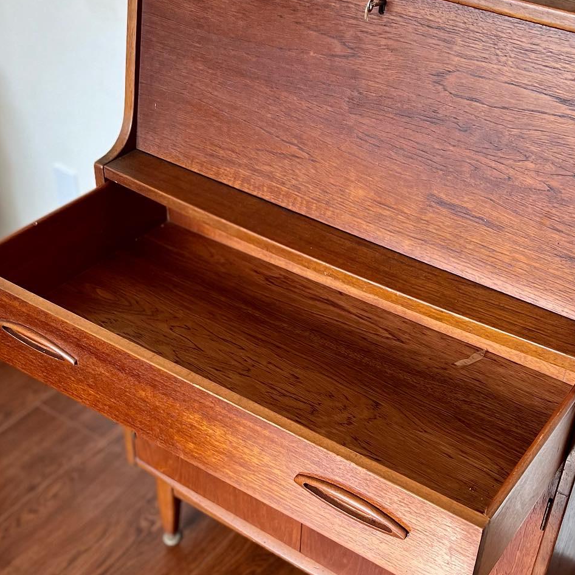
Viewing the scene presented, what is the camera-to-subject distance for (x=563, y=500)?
40.2 inches

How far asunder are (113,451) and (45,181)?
62 cm

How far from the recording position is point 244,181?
1.16 metres

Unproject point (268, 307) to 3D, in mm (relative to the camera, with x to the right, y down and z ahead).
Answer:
(-25, 27, 1188)

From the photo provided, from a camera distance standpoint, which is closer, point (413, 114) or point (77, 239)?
point (413, 114)

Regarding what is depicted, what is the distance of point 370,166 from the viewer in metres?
1.05

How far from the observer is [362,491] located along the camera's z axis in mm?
856

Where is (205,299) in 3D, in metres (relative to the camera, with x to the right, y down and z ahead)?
(-0.11, 0.02, 1.20)

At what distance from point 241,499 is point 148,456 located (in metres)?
0.20

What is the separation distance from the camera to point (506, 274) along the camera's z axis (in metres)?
0.99

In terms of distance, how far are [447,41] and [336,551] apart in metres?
0.72

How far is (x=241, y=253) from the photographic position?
1288 mm

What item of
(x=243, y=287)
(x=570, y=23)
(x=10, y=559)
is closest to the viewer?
(x=570, y=23)

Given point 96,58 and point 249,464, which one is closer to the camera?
point 249,464

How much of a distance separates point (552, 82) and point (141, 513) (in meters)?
1.14

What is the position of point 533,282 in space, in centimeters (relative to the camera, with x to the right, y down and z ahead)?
(28, -1, 97)

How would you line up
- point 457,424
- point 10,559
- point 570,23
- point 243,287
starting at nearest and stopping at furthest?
point 570,23, point 457,424, point 243,287, point 10,559

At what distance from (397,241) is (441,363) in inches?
6.5

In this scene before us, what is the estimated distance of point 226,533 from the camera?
163 centimetres

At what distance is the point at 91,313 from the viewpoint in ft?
3.80

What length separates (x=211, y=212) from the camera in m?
1.13

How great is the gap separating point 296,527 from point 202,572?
371mm

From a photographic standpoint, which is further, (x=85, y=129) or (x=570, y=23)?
(x=85, y=129)
